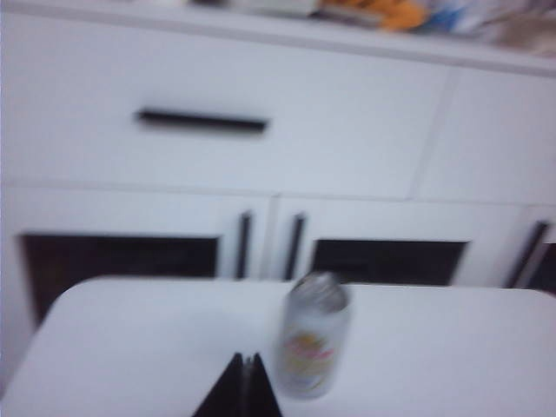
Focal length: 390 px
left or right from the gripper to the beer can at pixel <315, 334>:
right
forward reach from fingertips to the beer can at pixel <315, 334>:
0.190 metres
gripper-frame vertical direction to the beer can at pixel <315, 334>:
down
